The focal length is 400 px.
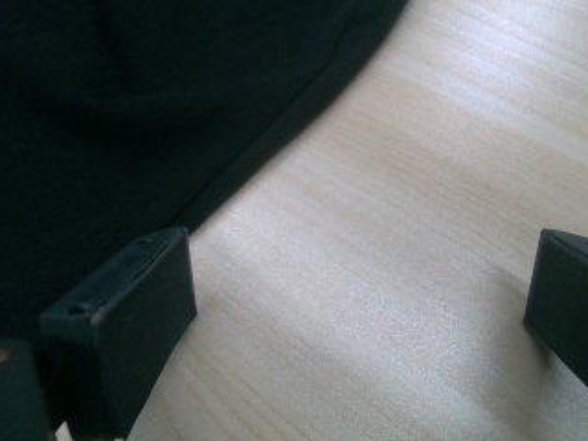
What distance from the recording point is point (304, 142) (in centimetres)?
13.4

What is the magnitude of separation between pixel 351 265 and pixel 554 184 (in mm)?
70

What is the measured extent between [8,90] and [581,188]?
0.615 feet

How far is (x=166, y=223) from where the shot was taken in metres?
0.105

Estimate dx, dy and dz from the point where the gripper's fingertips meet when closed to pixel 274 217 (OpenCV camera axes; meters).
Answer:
(-0.023, -0.007, 0.012)

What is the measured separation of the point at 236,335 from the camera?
0.109 metres

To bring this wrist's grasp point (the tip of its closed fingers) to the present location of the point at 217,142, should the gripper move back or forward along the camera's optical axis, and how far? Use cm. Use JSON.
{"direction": "forward", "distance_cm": 2.4}

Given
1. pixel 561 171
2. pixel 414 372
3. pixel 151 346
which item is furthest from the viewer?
pixel 561 171

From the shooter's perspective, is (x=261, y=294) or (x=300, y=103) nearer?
(x=261, y=294)

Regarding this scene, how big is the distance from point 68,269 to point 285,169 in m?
0.066

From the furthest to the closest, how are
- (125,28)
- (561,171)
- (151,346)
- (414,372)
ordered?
1. (125,28)
2. (561,171)
3. (414,372)
4. (151,346)

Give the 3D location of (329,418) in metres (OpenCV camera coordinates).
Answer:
(0.009, 0.049, 0.098)

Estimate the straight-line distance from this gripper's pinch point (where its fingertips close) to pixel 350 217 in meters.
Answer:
0.012

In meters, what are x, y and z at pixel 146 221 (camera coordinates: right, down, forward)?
(-0.037, 0.000, 0.105)

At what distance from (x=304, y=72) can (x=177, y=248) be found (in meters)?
0.089

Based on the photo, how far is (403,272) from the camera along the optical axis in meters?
0.112

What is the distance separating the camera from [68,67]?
149mm

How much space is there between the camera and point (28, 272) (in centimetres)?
10.0

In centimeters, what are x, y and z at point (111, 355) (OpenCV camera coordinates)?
(-2.8, 2.1, 6.3)

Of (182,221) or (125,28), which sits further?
(125,28)

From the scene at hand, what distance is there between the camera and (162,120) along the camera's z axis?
0.441 ft

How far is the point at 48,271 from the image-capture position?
10.0 cm

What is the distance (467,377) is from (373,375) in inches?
0.94

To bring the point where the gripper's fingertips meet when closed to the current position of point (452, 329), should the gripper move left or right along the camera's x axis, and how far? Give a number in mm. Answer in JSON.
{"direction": "right", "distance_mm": 26}

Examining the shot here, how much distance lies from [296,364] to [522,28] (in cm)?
15.2

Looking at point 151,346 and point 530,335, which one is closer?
point 151,346

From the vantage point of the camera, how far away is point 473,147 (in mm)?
128
